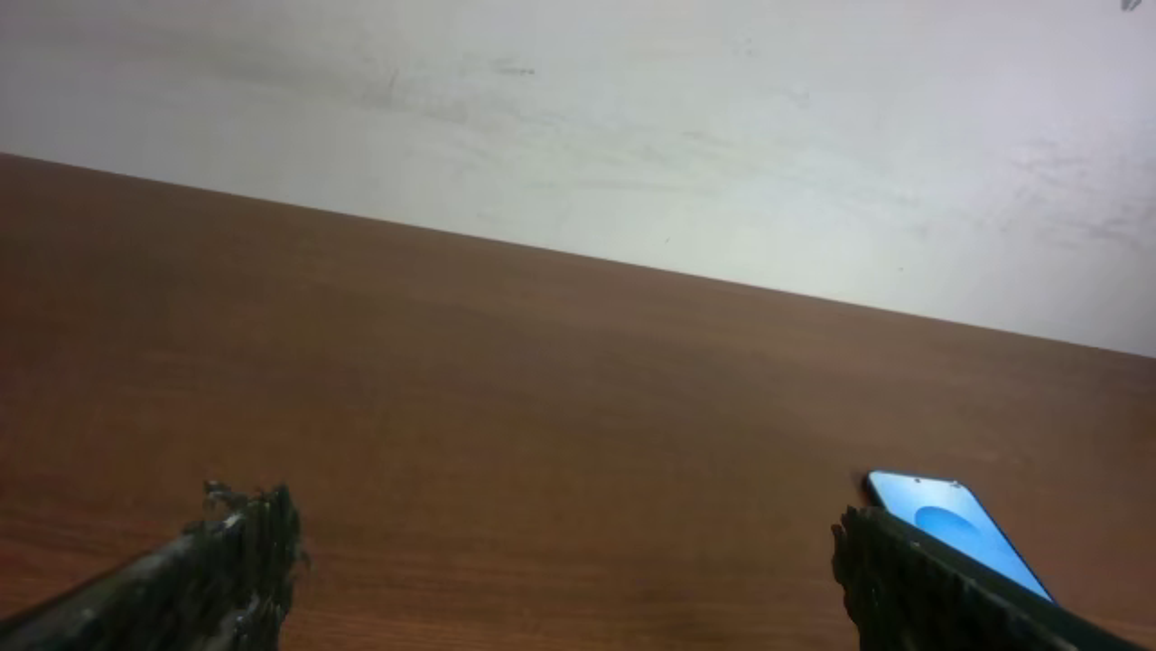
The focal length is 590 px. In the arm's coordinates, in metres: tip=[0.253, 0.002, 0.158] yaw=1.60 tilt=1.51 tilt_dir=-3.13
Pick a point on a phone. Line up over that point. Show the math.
Phone: pixel (929, 503)
Going straight down, the gripper lands: below the picture
Offset right in the picture ≈ 0.264 m
Offset up in the picture ≈ 0.206 m
Picture right, in the arm's axes = (cos(yaw), sin(yaw)) = (cos(1.60), sin(1.60)) = (-0.029, 1.000)
Picture up, in the arm's axes = (-sin(yaw), cos(yaw)) = (-1.000, -0.029)
Move = offset right * picture right + offset up * picture up = 0.264 * (-0.029, 1.000) + 0.206 * (-1.000, -0.029) = (-0.214, 0.258) m
Target = tip + move = (0.253, 0.002) + (-0.214, 0.258) = (0.039, 0.260) m
Distance to move = sqrt((-0.214)^2 + 0.258^2) = 0.335 m
Already lined up (within 0.02 m)? 0.335 >= 0.02, so no
